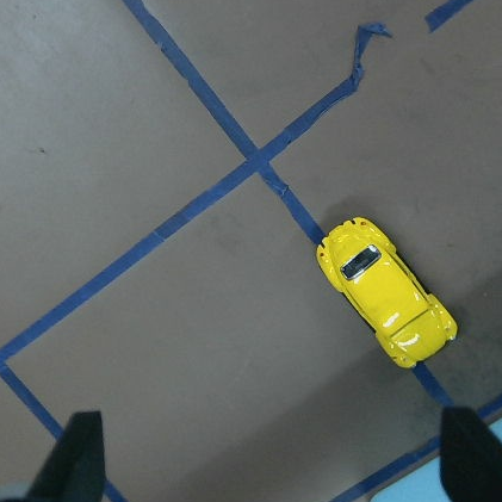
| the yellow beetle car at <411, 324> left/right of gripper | Right |
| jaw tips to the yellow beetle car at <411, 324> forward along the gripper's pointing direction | 6.5 in |
